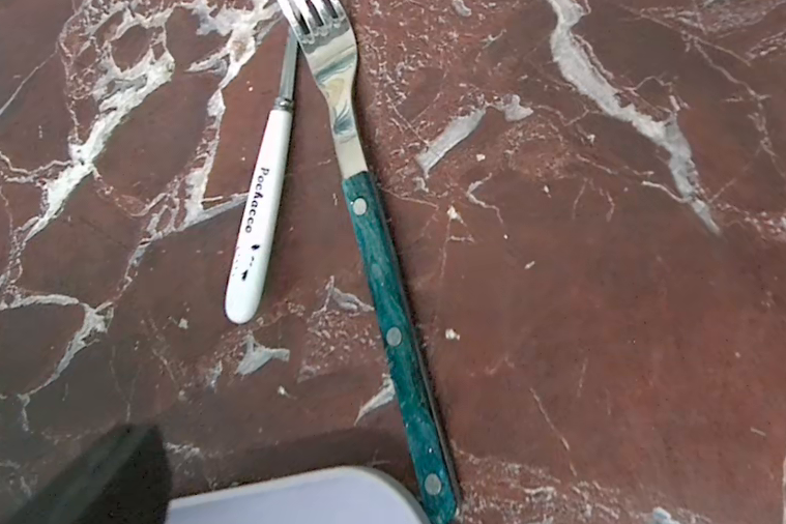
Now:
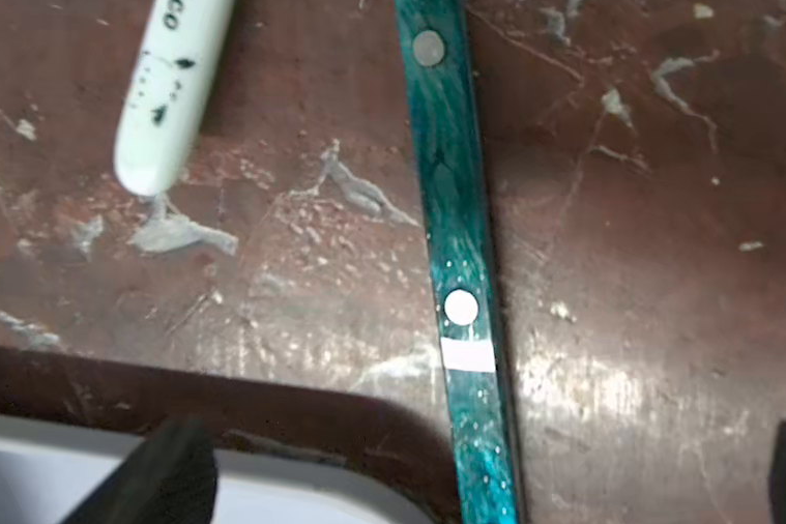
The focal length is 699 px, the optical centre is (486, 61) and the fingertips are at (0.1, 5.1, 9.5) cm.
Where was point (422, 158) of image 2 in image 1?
[365, 263]
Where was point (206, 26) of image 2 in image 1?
[264, 229]
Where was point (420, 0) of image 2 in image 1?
[353, 185]
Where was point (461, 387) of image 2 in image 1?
[400, 386]
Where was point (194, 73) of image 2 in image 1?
[259, 252]
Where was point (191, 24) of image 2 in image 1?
[257, 228]
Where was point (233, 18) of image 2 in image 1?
[277, 225]
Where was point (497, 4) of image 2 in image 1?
[394, 183]
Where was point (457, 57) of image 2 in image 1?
[374, 208]
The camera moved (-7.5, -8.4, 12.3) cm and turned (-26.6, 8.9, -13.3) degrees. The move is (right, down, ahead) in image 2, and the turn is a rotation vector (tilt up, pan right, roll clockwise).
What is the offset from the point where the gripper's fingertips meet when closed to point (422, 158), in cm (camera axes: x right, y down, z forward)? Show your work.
In image 1: (365, 263)
Lens distortion: small
Without the rotation = (365, 263) rotated by (26.6, -8.9, 13.3) degrees = (244, -112)
Shift in y = -112 - 158 = -270 px
Pixels from centre = -112 - 61 = -173 px
Depth = (focal length * move down - pixels from centre * move ahead) / shift = (699 * (-8.4) - (-173) * 12.3) / (-270) = (-5871.6 - (-2127.9)) / (-270) = -3743.7 / (-270) = 13.9 cm
Right of the camera = (x - centre x) * depth / focal length = (422 - 486) * 13.9 / 699 = -1.3 cm
Down from the camera = (y - centre y) * depth / focal length = (158 - 61) * 13.9 / 699 = 1.9 cm
Offset = (right, down, depth) - fingertips = (-1.3, 1.9, 13.9) - (0.1, 5.1, 9.5) = (-1.4, -3.2, 4.4) cm
Would the fingertips close on that exact spot? no
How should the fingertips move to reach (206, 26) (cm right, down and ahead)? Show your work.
In image 1: (264, 229)
Lens distortion: small, but non-square pixels can throw off triangulation
Estimated depth ≈ 13.1 cm
Right of the camera = (x - centre x) * depth / focal length = (206 - 486) * 13.1 / 699 = -5.2 cm
Down from the camera = (y - centre y) * depth / focal length = (26 - 61) * 13.1 / 699 = -0.7 cm
Offset = (right, down, depth) - fingertips = (-5.2, -0.7, 13.1) - (0.1, 5.1, 9.5) = (-5.3, -5.8, 3.6) cm
Would the fingertips close on that exact spot? no
